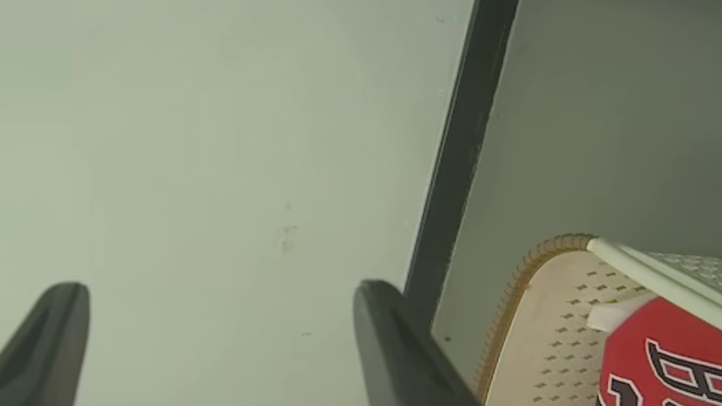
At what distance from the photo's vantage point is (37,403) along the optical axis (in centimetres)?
7.8

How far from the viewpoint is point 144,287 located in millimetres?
662

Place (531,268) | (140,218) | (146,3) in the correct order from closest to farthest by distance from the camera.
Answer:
(531,268) → (146,3) → (140,218)

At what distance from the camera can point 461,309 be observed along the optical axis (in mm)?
774

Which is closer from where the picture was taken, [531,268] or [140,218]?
[531,268]

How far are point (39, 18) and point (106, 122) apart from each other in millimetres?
102

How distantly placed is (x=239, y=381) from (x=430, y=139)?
348 millimetres

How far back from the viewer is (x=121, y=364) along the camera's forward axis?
68.8 cm

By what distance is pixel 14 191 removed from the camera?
1.879 ft

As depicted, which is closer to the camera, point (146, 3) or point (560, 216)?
point (146, 3)

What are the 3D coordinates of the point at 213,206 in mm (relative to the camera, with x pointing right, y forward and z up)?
(-147, 660, -3)

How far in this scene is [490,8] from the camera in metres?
0.69

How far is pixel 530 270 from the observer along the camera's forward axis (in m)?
0.47

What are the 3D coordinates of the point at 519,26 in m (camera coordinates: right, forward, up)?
(0.148, 0.695, 0.166)

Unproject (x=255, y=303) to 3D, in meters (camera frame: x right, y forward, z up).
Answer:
(-0.115, 0.725, -0.111)

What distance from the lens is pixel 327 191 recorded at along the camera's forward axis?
70.5 cm

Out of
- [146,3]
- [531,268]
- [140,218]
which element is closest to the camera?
[531,268]

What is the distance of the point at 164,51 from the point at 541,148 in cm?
35.7

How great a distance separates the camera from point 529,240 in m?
0.68

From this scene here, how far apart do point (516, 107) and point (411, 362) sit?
631 mm

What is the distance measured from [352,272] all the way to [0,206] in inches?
14.73

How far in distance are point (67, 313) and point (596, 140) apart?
0.57 m

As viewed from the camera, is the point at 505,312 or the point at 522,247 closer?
the point at 505,312
